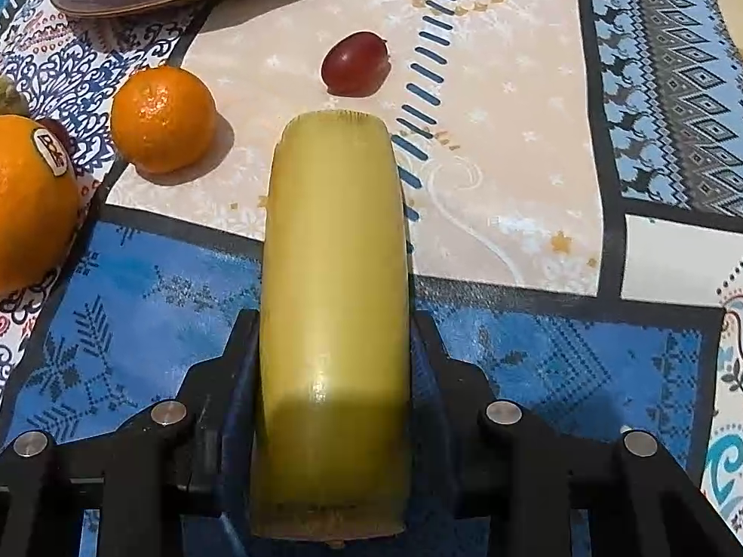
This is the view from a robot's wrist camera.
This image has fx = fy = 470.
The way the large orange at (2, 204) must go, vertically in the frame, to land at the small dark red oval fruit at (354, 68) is up.
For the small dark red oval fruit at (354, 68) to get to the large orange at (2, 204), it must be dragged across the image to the left.
